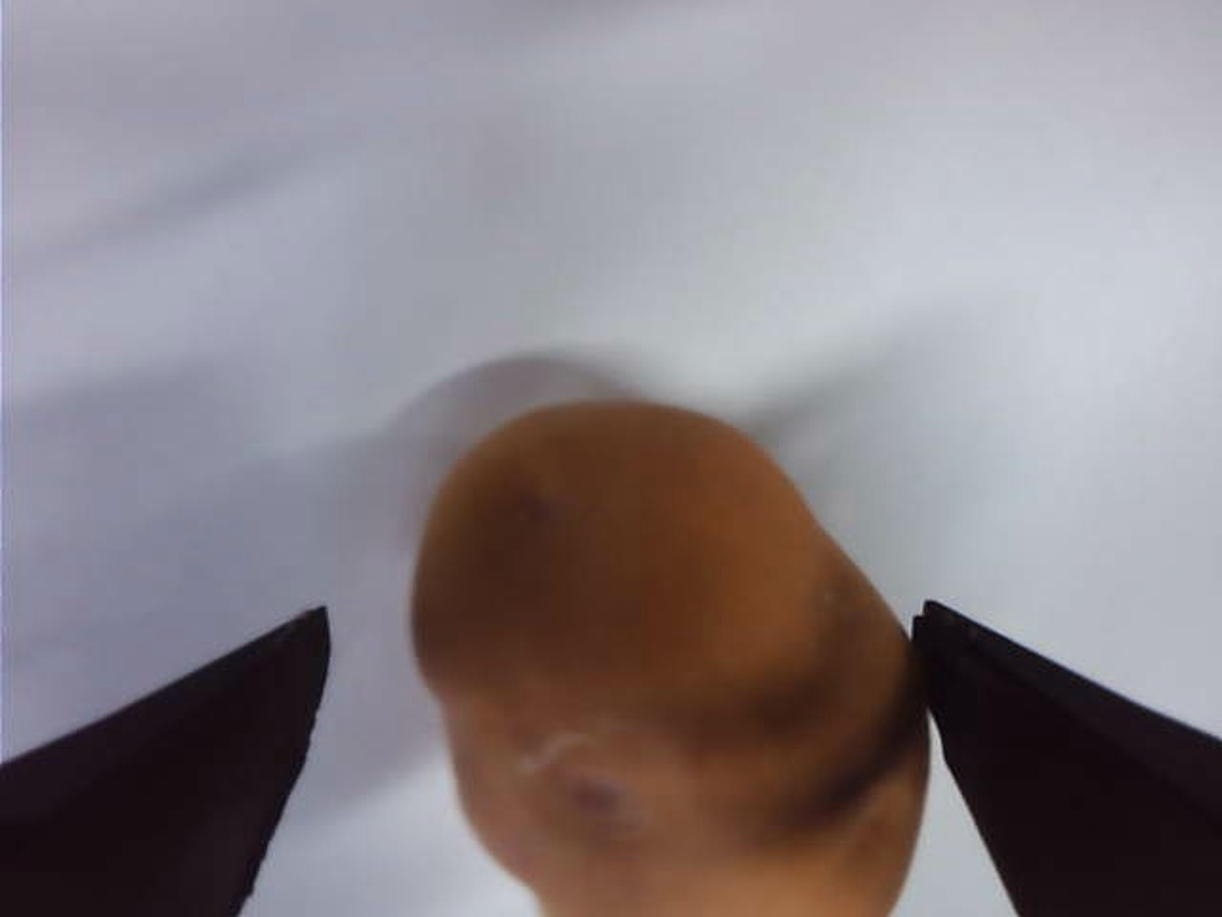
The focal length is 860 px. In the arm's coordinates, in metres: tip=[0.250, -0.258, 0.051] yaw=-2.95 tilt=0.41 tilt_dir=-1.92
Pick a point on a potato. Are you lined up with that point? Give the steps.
Potato: pixel (659, 660)
Going straight down, the gripper lands at: (625, 635)
Offset right in the image ≈ -0.002 m
Offset up in the image ≈ 0.004 m
Image right, in the arm's axes = (cos(yaw), sin(yaw)) = (cos(-2.95), sin(-2.95)) = (-0.982, -0.190)
Image up, in the arm's axes = (-sin(yaw), cos(yaw)) = (0.190, -0.982)
Move = offset right * image right + offset up * image up = -0.002 * (-0.982, -0.190) + 0.004 * (0.190, -0.982) = (0.003, -0.004) m
New position = tip + move = (0.250, -0.258) + (0.003, -0.004) = (0.253, -0.262) m
Length of the move = sqrt(0.003^2 + (-0.004)^2) = 0.005 m
Lined up (within 0.02 m)? 0.005 < 0.02, so yes
